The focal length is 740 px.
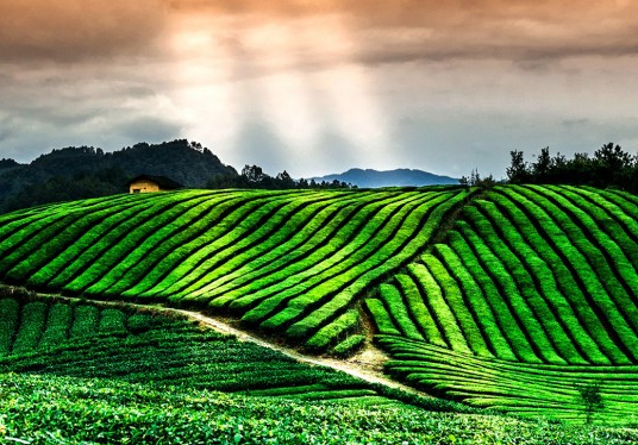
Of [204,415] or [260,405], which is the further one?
[260,405]

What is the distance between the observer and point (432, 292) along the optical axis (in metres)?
77.0

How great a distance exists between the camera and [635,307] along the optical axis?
77.3 meters

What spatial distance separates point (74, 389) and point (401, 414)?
10.7 m

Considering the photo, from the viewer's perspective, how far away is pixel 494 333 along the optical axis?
234 feet

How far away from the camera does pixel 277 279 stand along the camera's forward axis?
7960 centimetres

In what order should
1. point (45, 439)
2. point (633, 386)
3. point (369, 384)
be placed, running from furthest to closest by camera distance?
1. point (633, 386)
2. point (369, 384)
3. point (45, 439)

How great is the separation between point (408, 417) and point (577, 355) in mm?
49720

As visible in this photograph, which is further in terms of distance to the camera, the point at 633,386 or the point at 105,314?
the point at 105,314

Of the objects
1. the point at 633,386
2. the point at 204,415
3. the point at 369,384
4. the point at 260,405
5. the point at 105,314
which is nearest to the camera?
the point at 204,415

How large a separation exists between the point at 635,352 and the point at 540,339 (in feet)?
28.7

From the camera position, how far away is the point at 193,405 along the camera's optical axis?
21.5 meters

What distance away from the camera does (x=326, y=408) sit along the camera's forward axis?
25.2 meters

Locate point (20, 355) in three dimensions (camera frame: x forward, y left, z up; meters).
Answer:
(60.13, 23.76, -10.61)

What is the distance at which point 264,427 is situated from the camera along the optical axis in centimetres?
1711

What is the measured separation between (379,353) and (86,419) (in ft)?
159

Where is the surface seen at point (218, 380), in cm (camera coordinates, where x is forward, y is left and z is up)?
(5083, 683, -1075)

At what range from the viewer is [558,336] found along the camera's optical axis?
72.1 m

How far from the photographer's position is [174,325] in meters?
67.4

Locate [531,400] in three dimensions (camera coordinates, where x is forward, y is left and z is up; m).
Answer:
(52.00, -14.99, -12.57)

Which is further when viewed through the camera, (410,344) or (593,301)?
(593,301)

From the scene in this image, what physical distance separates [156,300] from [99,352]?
1712 centimetres

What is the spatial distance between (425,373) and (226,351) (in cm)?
1552
